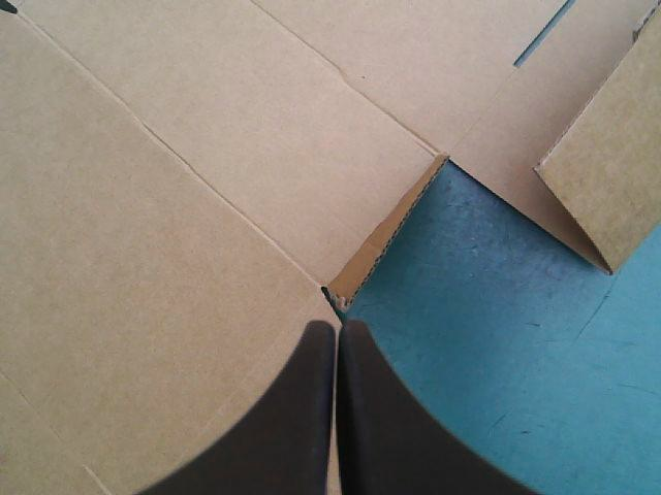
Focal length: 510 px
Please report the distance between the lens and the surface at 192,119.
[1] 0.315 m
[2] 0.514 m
1
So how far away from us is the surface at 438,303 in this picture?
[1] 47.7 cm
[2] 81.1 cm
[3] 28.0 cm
3
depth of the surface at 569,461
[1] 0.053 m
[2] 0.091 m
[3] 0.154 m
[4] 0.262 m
4
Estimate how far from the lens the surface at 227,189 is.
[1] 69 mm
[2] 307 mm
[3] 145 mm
2
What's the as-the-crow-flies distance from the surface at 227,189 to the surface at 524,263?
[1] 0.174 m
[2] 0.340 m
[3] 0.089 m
1
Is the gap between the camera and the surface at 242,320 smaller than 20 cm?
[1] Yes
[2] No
2
